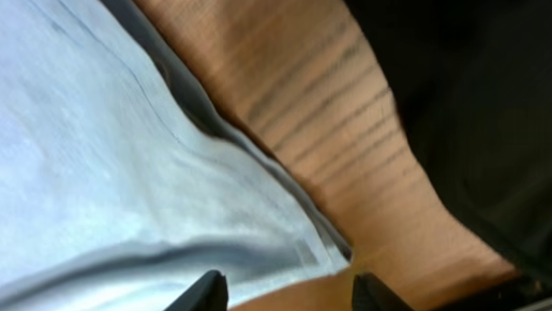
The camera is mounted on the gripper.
In this image, the depth of the surface at (394, 73) is roughly 13 cm.
The z-distance from the camera to the surface at (358, 63) is 13 cm.
In terms of distance to the camera, between the surface at (274, 224) and the surface at (473, 131) the larger belongs to the surface at (274, 224).
The distance from the surface at (473, 131) to the surface at (358, 63) is 6 cm.
Measured point to point, the surface at (207, 206) and the surface at (274, 224) are 3 cm apart.
The distance between the lens and the surface at (431, 75) is 13 cm.
The surface at (206, 177) appears at a camera distance of 16 cm.
Measured from the camera, the surface at (207, 206) is 17 cm away.
